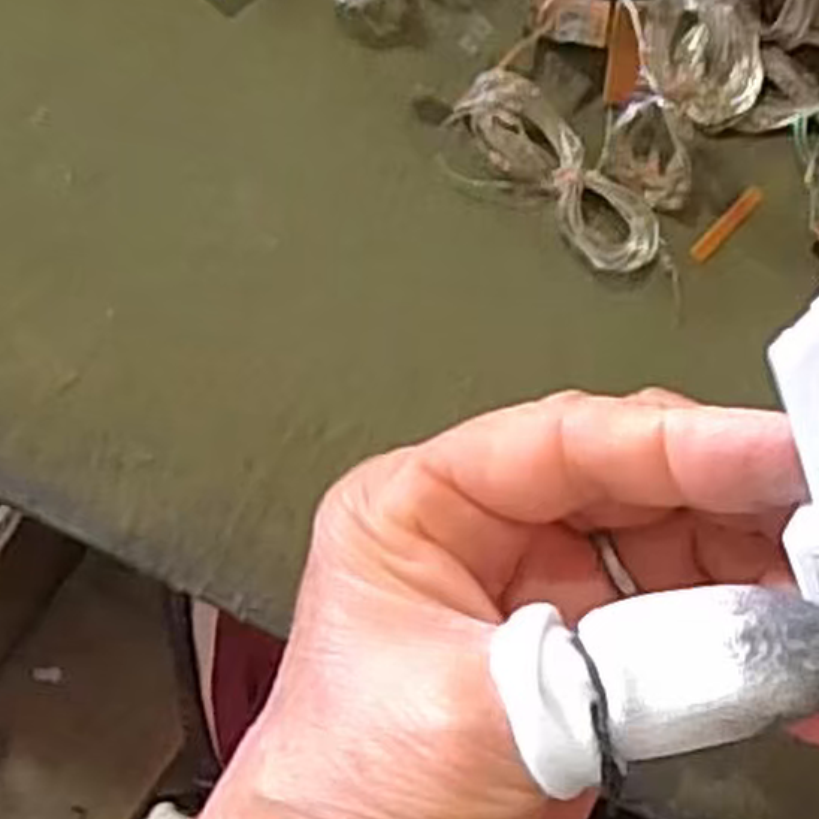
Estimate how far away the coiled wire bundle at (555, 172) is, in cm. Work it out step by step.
Edge pixels: (472, 84), (646, 270)
Real size ≈ 5.9 cm
Apparent size = √((646 − 472)² + (270 − 84)²) = 255 px
Focal length ≈ 1150 px
Depth = focal length × real size / apparent size = 1150 × 5.9 / 255 = 26.6 cm
